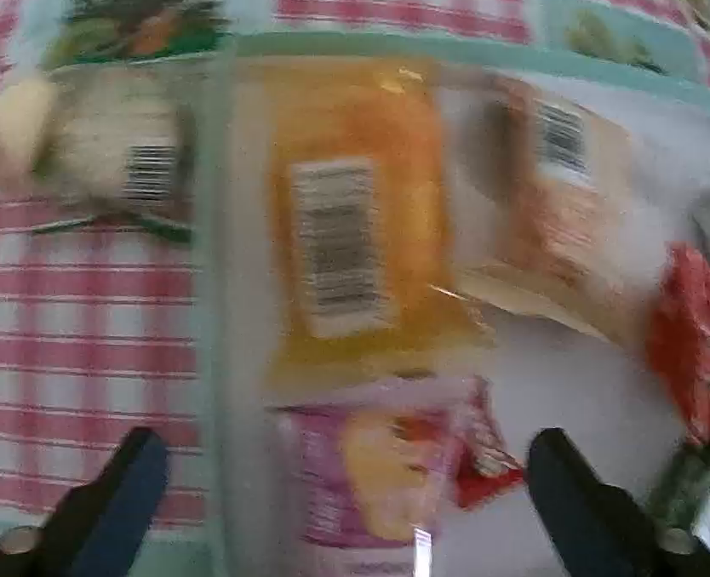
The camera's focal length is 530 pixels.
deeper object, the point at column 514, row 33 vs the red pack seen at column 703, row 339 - The point at column 514, row 33
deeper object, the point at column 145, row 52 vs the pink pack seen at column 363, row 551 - The point at column 145, row 52
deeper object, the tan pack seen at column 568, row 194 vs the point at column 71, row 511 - The tan pack seen at column 568, row 194
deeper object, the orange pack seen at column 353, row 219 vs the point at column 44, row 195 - The point at column 44, row 195
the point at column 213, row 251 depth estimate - 158 millimetres
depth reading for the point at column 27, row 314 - 168 millimetres
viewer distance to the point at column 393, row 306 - 147 millimetres
